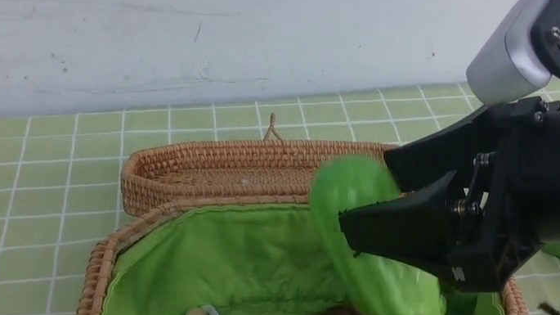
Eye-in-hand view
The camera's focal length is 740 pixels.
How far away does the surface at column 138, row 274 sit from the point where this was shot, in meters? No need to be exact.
Approx. 0.47 m
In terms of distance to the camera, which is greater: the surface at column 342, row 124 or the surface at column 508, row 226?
The surface at column 342, row 124
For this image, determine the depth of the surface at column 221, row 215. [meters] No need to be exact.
Approx. 0.49 m
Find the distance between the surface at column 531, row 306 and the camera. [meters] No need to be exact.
Approx. 0.59 m
